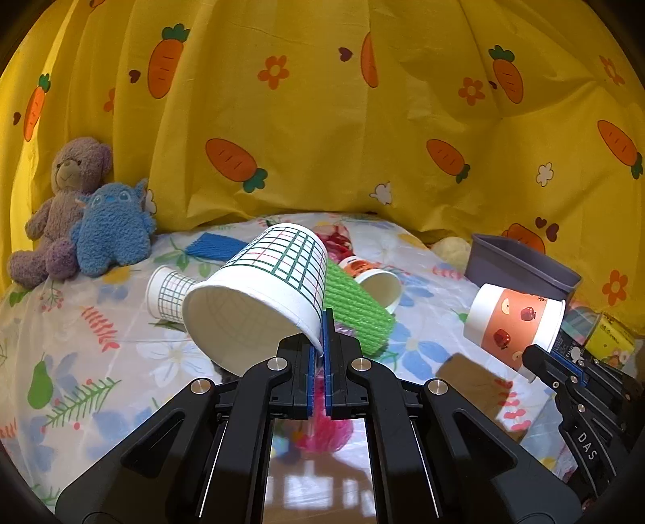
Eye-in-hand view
Q: I need the actual distance from the grid-patterned paper cup at (258, 290) to the spot at pixel (485, 106), not the on-screen one. [centimeters] Digits only.
A: 75.3
Q: Depth estimate for the spot at pixel (485, 106), please. [centimeters] Digits only.
A: 46.9
Q: What is the direct line distance between the spot at pixel (353, 91) and the spot at pixel (512, 248), in centimeters? Digits only.
A: 50.8
Q: What distance is the grid-patterned paper cup at (258, 290) from the camera at, in centimeters? Digits only.
A: 8.9
Q: which is nearer, the spot at pixel (325, 351) or the spot at pixel (437, 298)
A: spot at pixel (325, 351)
Q: How far into the scene is the spot at pixel (353, 91), counting from the camera, in centimeters? Digits only.
A: 39.1
